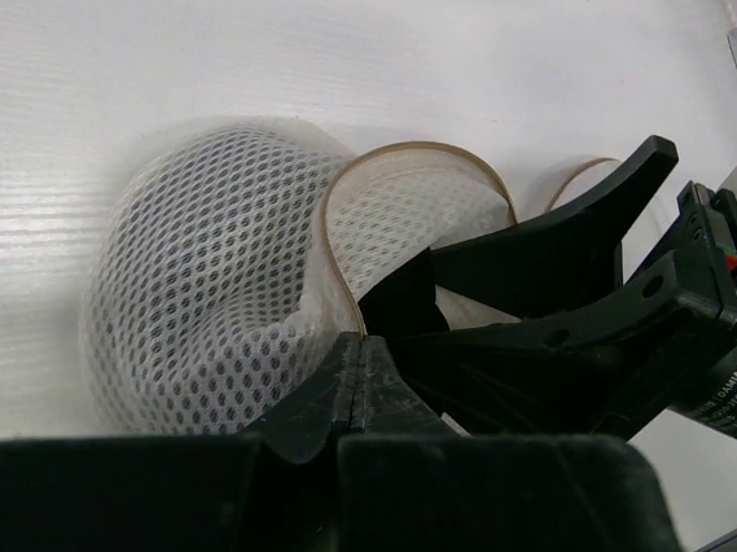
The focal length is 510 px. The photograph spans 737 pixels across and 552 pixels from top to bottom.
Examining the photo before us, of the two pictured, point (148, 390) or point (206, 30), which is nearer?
point (148, 390)

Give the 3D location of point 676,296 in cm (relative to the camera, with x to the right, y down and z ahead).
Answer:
(8.0, 0.5, 12.8)

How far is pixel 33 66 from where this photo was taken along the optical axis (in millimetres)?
187

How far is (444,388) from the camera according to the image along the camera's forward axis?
19.3 cm

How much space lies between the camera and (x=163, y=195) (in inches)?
7.79

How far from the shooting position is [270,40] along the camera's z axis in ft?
0.743

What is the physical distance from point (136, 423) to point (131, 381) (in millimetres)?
15

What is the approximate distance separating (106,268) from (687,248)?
0.200 meters

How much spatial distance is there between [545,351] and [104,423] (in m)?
0.161

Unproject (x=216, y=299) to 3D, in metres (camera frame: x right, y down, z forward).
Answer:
(-0.056, 0.009, 0.190)

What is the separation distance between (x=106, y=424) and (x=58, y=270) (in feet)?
0.197

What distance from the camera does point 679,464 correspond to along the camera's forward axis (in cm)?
36.7

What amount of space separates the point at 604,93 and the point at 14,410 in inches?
14.00

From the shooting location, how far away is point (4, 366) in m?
0.182

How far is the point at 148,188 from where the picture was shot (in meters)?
0.199

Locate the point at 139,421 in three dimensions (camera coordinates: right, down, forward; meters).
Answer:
(-0.082, 0.052, 0.181)

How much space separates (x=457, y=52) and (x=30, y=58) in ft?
0.640

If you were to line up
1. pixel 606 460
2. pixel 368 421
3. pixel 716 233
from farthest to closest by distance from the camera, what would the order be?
pixel 716 233, pixel 368 421, pixel 606 460

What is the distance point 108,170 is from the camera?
0.197 m

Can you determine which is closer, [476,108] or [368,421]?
[368,421]

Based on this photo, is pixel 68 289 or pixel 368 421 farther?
pixel 68 289

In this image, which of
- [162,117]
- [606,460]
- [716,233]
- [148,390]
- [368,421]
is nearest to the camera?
[606,460]

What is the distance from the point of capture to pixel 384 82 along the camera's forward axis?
252 millimetres
